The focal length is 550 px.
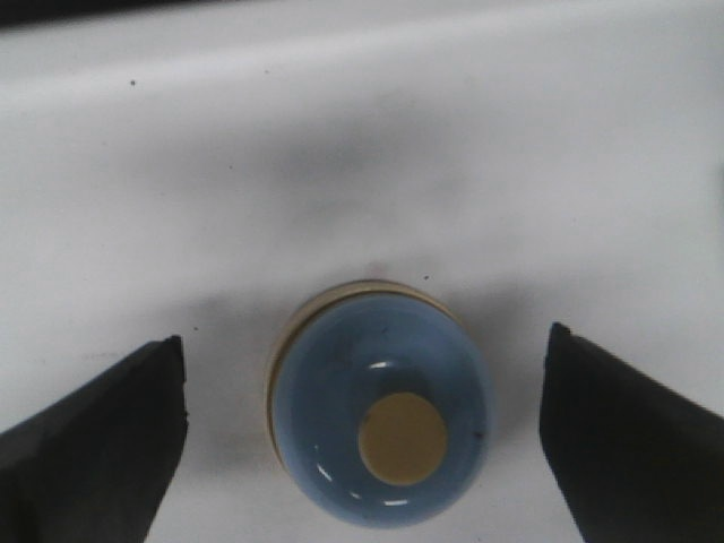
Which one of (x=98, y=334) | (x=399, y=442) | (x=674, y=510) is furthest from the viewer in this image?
(x=98, y=334)

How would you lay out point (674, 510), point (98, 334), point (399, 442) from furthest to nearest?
1. point (98, 334)
2. point (399, 442)
3. point (674, 510)

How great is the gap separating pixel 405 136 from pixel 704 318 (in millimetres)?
116

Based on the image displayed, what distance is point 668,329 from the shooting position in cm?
18.3

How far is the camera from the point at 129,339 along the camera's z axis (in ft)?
0.523

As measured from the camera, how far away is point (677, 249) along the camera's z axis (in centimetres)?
18.3

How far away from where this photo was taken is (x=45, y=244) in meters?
0.157

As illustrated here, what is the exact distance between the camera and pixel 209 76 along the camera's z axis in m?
0.164

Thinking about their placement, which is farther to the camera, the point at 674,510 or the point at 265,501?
the point at 265,501

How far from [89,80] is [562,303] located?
0.515 ft

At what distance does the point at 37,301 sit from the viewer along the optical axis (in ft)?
0.513

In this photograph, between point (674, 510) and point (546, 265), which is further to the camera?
point (546, 265)

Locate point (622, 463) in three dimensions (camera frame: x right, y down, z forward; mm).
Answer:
(39, 33, 85)

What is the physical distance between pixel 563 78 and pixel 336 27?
0.074m

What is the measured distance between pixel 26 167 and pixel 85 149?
0.054 ft

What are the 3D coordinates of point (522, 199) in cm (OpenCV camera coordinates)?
(5.1, -1.5, 17.7)

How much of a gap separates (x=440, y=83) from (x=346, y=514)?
0.125m

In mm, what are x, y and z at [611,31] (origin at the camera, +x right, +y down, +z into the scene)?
(80, -70, 181)

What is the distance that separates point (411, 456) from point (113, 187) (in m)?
0.110

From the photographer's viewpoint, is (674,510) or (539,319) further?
(539,319)

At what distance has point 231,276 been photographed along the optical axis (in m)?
0.164

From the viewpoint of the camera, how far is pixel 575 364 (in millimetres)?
99

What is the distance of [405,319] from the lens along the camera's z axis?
13.9cm
